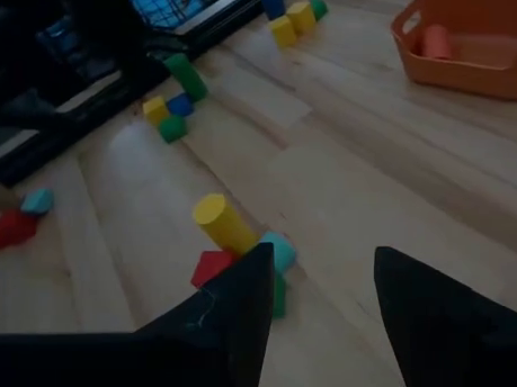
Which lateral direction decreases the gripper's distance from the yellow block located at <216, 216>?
Left.

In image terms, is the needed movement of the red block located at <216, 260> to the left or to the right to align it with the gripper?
Right.

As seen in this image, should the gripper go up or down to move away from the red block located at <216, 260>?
Up.

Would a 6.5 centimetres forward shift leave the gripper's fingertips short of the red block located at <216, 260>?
Yes.

